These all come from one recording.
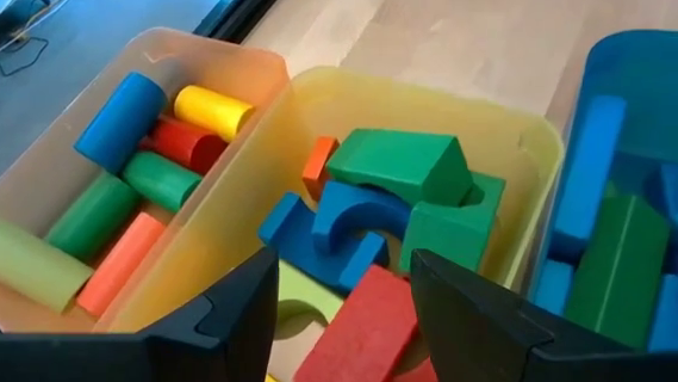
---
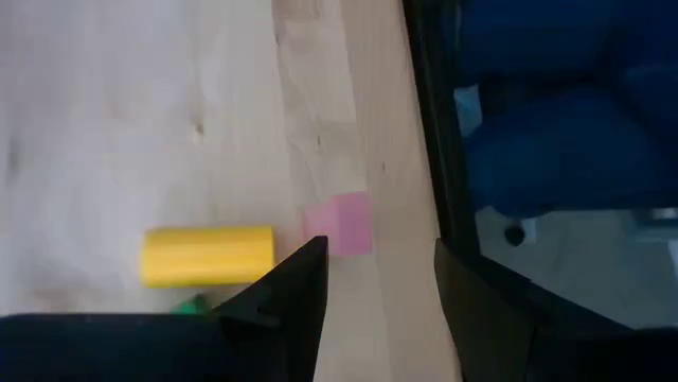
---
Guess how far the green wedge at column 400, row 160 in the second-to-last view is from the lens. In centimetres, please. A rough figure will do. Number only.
17
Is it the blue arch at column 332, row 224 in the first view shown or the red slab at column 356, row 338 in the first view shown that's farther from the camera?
blue arch
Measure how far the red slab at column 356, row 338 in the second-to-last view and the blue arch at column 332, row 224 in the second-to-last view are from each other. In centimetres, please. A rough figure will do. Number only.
5
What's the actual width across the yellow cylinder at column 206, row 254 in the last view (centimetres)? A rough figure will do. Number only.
3
